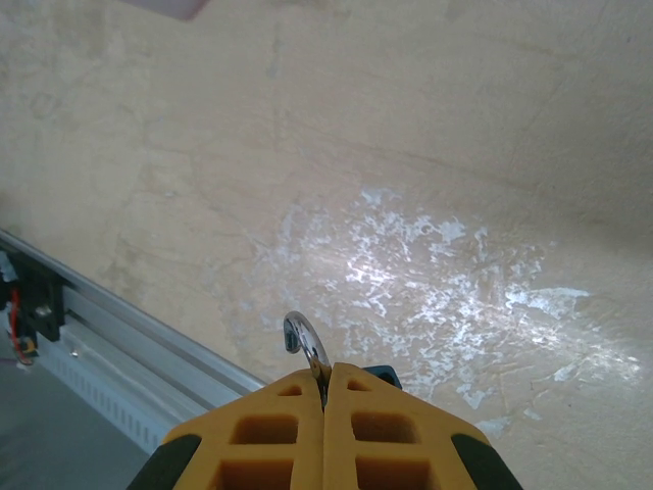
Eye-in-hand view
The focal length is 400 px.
If you measured straight from the tiny blue-bodied padlock at (307,342) to point (470,223) with a ruler, what would you get? Answer in inches. Number only.
Answer: 4.0
Report the depth value at the tiny blue-bodied padlock at (307,342). Answer in inches. Number only.
Answer: 3.6
How much distance separates the camera from point (470,223)? Answer in inches. Number only.
Answer: 6.4
Work out how far point (54,99) is from the camera's viewpoint. Answer in inches. Number only.
Answer: 12.4
In this picture, how far from the camera is point (429,447)? Answer in inches. Number only.
Answer: 2.4
Does point (202,436) appear deeper in the image than point (381,354)? Return a boolean.
Answer: False
